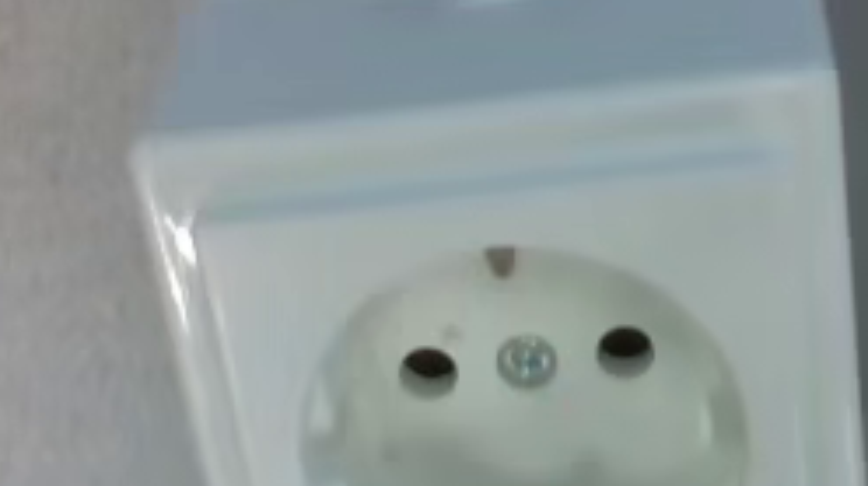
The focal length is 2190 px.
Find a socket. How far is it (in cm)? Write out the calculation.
Position in the image: (495, 204)
Edge pixels: (177, 353), (849, 286)
Size in the image = sqrt((849 - 177)^2 + (353 - 286)^2) = 675 px
Actual size: about 5.7 cm
Depth = focal length * actual size / size in the image = 2190 * 5.7 / 675 = 18.5 cm
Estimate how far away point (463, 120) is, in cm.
17.6
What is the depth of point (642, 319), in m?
0.199
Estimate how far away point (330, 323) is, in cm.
18.3
